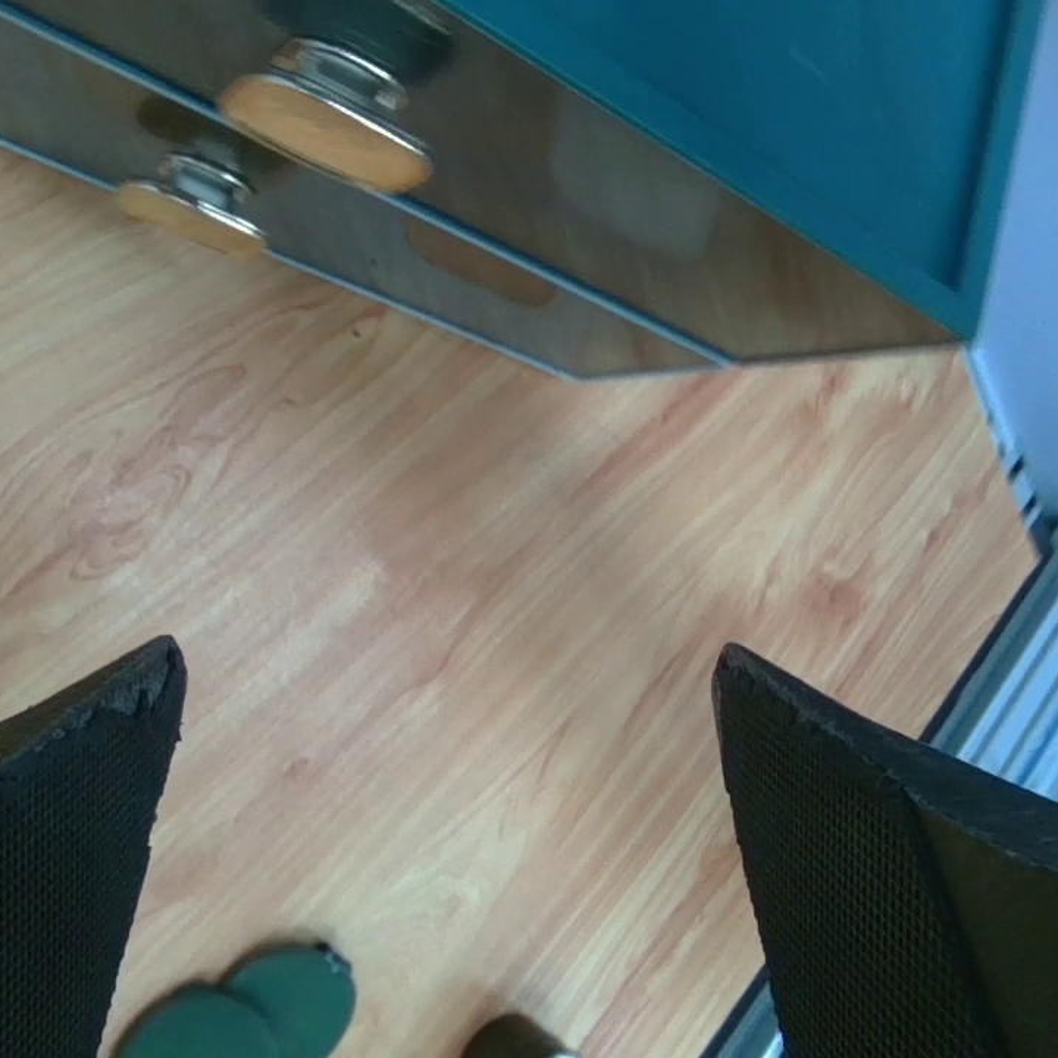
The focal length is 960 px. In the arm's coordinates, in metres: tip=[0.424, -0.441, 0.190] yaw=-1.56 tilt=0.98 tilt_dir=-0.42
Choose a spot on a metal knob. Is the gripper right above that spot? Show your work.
Metal knob: pixel (322, 100)
Spot straight below the gripper: (155, 588)
Error right in the picture ≈ -0.008 m (as if seen from straight overhead; perspective puts the point's pixel right of the landing spot)
Error up in the picture ≈ 0.096 m
Picture right, in the arm's axes = (cos(yaw), sin(yaw)) = (cos(-1.56), sin(-1.56)) = (0.011, -1.000)
Picture up, in the arm's axes = (-sin(yaw), cos(yaw)) = (1.000, 0.011)
Move = error right · picture right + error up · picture up = -0.008 · (0.011, -1.000) + 0.096 · (1.000, 0.011) = (0.096, 0.009) m
New position = tip + move = (0.424, -0.441) + (0.096, 0.009) = (0.520, -0.432) m
Length of the move = √(0.096² + 0.009²) = 0.096 m
Lined up (within 0.02 m)? 0.096 ≥ 0.02, so no
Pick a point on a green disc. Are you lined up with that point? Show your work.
Green disc: pixel (290, 982)
Spot straight below the gripper: (155, 588)
Error right in the picture ≈ 0.044 m
Error up in the picture ≈ -0.133 m
Picture right, in the arm's axes = (cos(yaw), sin(yaw)) = (cos(-1.56), sin(-1.56)) = (0.011, -1.000)
Picture up, in the arm's axes = (-sin(yaw), cos(yaw)) = (1.000, 0.011)
Move = error right · picture right + error up · picture up = 0.044 · (0.011, -1.000) + (-0.133) · (1.000, 0.011) = (-0.133, -0.045) m
New position = tip + move = (0.424, -0.441) + (-0.133, -0.045) = (0.291, -0.486) m
Length of the move = √((-0.133)² + (-0.045)²) = 0.140 m
Lined up (within 0.02 m)? 0.140 ≥ 0.02, so no
